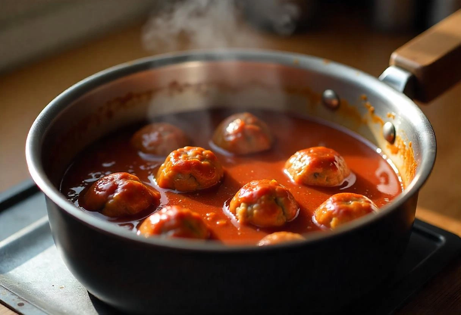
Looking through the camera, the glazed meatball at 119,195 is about 44 cm away.
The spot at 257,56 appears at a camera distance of 55 cm.
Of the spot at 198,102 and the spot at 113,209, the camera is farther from the spot at 198,102.
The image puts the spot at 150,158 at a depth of 51 cm.
